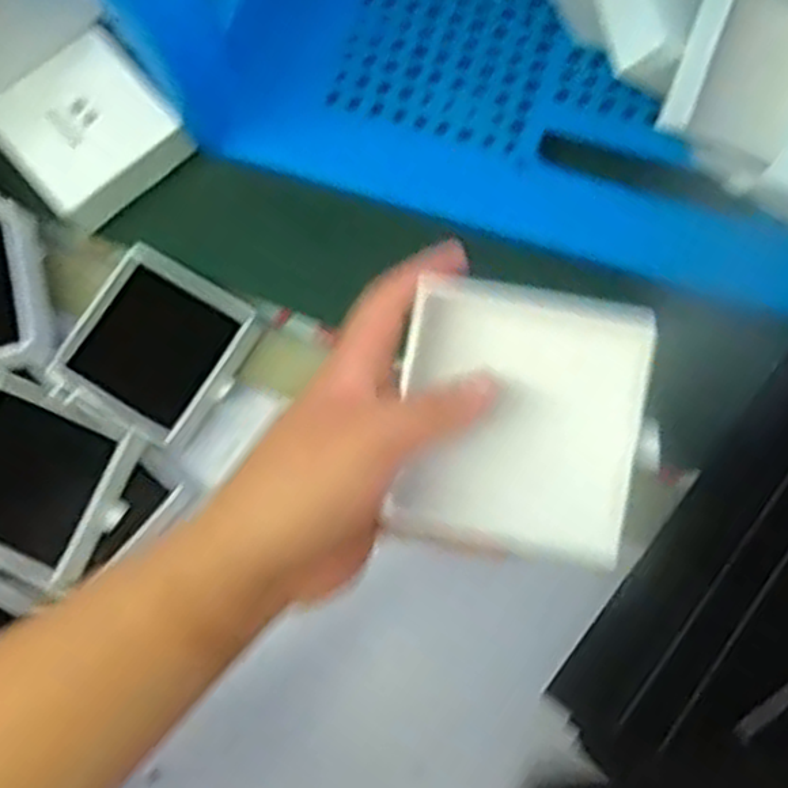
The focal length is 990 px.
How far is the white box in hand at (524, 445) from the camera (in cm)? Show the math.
Edge pixels: (539, 288), (495, 551)
True size ≈ 9.8 cm
Apparent size = √((539 − 495)² + (551 − 288)²) = 267 px
Distance from the camera = focal length × true size ÷ apparent size = 990 × 9.8 ÷ 267 = 36.3 cm
